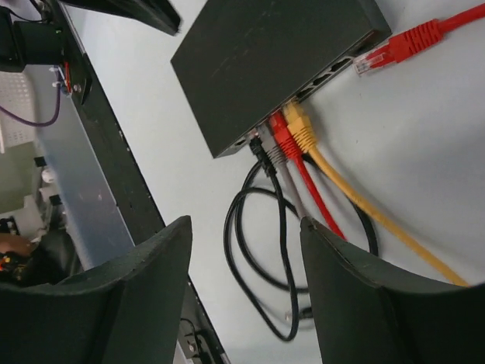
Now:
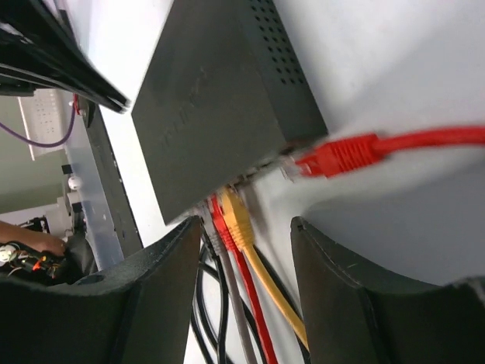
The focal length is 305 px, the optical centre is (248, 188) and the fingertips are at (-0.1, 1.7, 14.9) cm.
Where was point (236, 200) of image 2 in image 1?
[300, 109]
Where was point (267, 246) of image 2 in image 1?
[325, 148]
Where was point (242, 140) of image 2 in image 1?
[323, 43]
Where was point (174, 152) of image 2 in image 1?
[233, 81]
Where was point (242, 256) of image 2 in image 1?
[302, 161]
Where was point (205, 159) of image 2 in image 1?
[275, 74]
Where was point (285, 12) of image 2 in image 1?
out of view
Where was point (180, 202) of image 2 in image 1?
[237, 126]
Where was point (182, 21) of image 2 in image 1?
out of view
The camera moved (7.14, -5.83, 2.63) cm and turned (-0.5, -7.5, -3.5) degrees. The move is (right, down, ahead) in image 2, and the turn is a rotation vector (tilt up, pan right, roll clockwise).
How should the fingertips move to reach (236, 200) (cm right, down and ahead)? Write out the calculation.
Same point in image 1: (300, 109)
Lens distortion: small
Without the rotation = (300, 109) rotated by (0.5, 7.5, 3.5) degrees = (347, 108)
Disparity in x = 347 − 236 = 111 px
Pixels from centre = 347 − 248 = 99 px
Depth = (focal length × move right − pixels from centre × move ahead) ÷ disparity = (305 × 7.14 − 99 × 2.63) ÷ 111 = (2177.7 − 260.37) ÷ 111 = 1917.33 ÷ 111 = 17.3 cm
Right of the camera = (x − centre x) × depth ÷ focal length = (236 − 248) × 17.3 ÷ 305 = -0.7 cm
Down from the camera = (y − centre y) × depth ÷ focal length = (200 − 188) × 17.3 ÷ 305 = 0.7 cm
From the fingertips = (right, down, depth) − fingertips = (-0.7, 0.7, 17.3) − (-0.1, 1.7, 14.9) = (-0.6, -1.0, 2.4) cm
Between the fingers? no
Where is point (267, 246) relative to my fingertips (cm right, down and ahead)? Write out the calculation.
Same point in image 1: (325, 148)
Lens distortion: small
Without the rotation = (325, 148) rotated by (0.5, 7.5, 3.5) degrees = (372, 150)
Disparity in x = 372 − 267 = 105 px
Pixels from centre = 372 − 248 = 124 px
Depth = (focal length × move right − pixels from centre × move ahead) ÷ disparity = (305 × 7.14 − 124 × 2.63) ÷ 105 = (2177.7 − 326.12) ÷ 105 = 1851.58 ÷ 105 = 17.6 cm
Right of the camera = (x − centre x) × depth ÷ focal length = (267 − 248) × 17.6 ÷ 305 = 1.1 cm
Down from the camera = (y − centre y) × depth ÷ focal length = (246 − 188) × 17.6 ÷ 305 = 3.3 cm
From the fingertips = (right, down, depth) − fingertips = (1.1, 3.3, 17.6) − (-0.1, 1.7, 14.9) = (1.2, 1.6, 2.7) cm
Between the fingers? no
